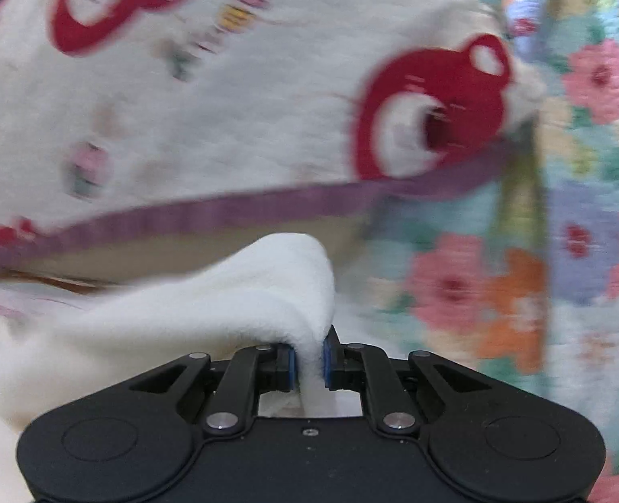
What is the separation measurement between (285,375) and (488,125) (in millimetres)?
379

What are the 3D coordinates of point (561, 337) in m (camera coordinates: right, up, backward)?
(0.329, -0.108, -0.277)

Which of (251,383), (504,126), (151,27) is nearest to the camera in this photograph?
(251,383)

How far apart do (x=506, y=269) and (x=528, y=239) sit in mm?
62

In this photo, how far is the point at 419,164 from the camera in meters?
0.35

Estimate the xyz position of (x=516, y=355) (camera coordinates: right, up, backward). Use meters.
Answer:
(0.293, -0.144, -0.332)

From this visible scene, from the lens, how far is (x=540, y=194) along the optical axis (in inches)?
12.35

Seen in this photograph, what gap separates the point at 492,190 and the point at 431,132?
0.14 metres

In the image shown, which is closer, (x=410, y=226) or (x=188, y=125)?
(x=188, y=125)

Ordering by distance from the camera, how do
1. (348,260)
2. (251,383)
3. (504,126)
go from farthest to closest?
(348,260) > (504,126) > (251,383)

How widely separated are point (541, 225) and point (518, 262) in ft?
0.24

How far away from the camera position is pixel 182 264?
427 millimetres

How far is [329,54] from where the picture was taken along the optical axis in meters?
0.29

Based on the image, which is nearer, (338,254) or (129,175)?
(129,175)

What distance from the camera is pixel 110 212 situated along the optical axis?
35.8 cm

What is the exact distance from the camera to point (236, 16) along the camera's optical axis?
26.4cm

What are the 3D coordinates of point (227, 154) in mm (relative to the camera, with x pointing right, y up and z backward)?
(-99, 118, -342)

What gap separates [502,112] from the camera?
0.975ft

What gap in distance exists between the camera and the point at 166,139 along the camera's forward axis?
32.5cm

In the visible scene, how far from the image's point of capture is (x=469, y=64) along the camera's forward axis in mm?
274

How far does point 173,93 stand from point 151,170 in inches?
4.07

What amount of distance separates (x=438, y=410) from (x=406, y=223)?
0.36 metres

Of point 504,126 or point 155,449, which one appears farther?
point 504,126
